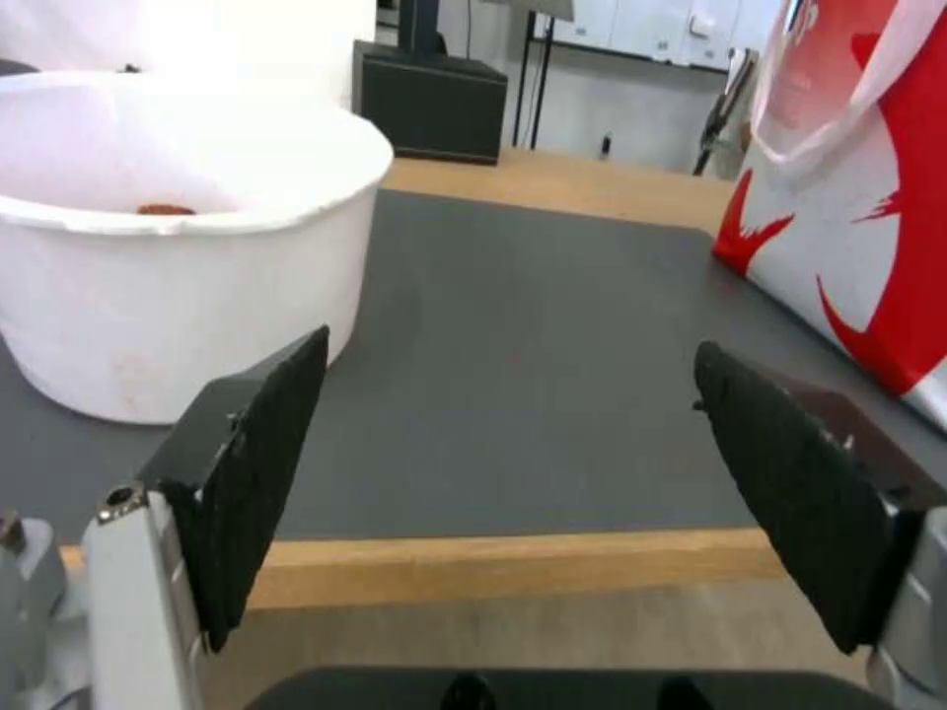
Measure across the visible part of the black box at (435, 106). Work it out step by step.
Physical size ≈ 20.7 cm
Edges: (353, 94), (502, 116)
Apparent size = √((502 − 353)² + (116 − 94)²) = 151 px
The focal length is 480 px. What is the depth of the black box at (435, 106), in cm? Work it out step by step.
Depth = focal length × physical size ÷ apparent size = 480 × 20.7 ÷ 151 = 65.8 cm
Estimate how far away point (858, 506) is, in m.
0.078
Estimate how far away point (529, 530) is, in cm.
24.0
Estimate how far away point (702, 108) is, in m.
3.225
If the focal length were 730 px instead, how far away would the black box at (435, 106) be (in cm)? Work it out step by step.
Depth = focal length × physical size ÷ apparent size = 730 × 20.7 ÷ 151 = 100.1 cm
